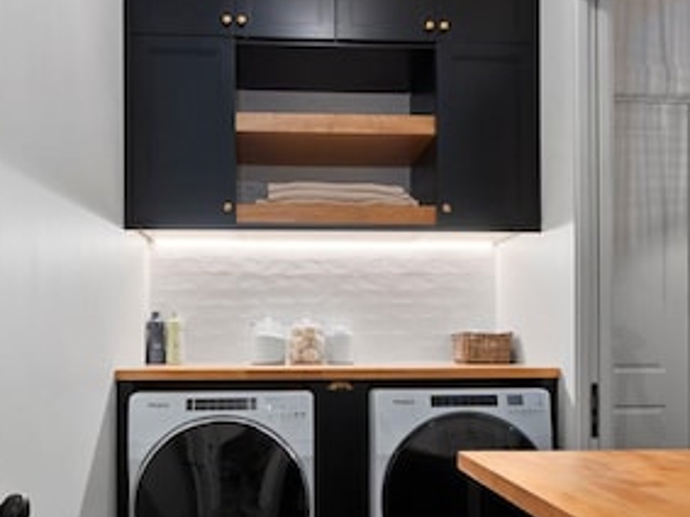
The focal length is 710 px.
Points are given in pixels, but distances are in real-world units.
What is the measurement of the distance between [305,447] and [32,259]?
126 centimetres

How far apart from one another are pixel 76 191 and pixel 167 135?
870mm

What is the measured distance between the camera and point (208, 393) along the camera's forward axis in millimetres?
2499

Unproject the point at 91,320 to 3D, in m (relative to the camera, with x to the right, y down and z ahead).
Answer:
(-0.78, 0.20, 2.16)

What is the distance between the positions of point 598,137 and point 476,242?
82cm

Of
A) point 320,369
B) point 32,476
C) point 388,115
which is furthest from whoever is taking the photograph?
point 388,115

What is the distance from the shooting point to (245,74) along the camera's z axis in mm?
3148

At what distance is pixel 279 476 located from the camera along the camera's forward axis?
2.46 metres

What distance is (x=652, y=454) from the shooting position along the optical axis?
56.9 inches

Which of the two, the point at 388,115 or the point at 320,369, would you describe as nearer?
the point at 320,369

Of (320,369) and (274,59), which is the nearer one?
(320,369)

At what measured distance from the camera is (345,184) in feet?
10.3

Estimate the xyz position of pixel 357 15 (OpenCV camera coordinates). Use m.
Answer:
(0.04, -0.96, 2.97)

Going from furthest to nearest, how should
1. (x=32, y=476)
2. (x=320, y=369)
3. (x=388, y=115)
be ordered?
(x=388, y=115), (x=320, y=369), (x=32, y=476)

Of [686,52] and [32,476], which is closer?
[32,476]

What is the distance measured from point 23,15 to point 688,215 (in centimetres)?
243

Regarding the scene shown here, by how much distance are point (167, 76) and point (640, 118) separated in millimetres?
1862

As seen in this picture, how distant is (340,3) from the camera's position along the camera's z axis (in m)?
2.97

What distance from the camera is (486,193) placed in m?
2.96

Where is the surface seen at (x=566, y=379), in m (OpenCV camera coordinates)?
(0.80, 0.44, 2.58)

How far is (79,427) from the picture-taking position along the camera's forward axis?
6.51ft

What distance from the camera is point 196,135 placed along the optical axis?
2.87 metres

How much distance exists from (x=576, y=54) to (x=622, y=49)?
278 millimetres
